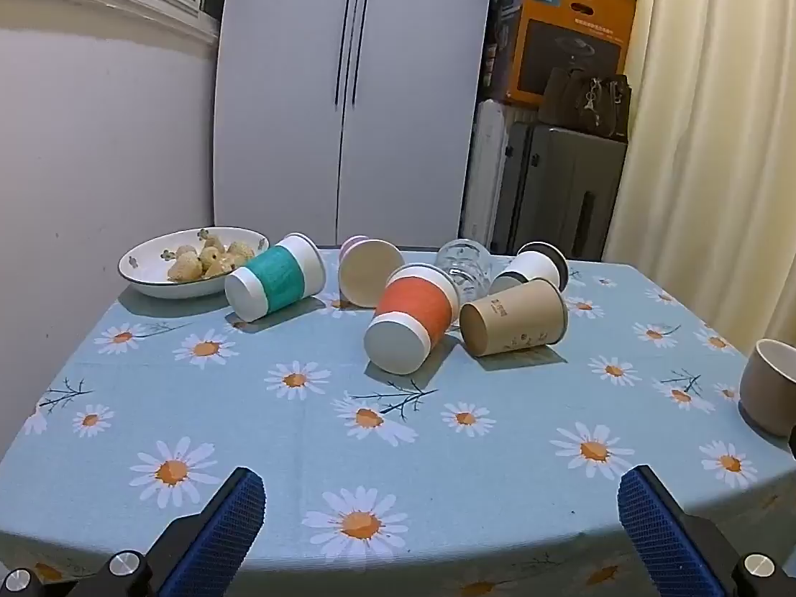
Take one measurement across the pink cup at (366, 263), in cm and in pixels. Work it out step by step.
Real span ≈ 7.6 cm
Endpoints: (344, 299), (382, 240)
Apparent span = √((382 − 344)² + (299 − 240)²) = 70 px
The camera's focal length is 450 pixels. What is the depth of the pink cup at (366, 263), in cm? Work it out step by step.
Depth = focal length × real span ÷ apparent span = 450 × 7.6 ÷ 70 = 48.9 cm
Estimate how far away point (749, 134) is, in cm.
87.0
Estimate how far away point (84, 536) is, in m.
0.185
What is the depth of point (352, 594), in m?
0.229
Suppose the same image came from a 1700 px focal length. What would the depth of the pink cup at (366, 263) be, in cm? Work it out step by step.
Depth = focal length × real span ÷ apparent span = 1700 × 7.6 ÷ 70 = 184.6 cm
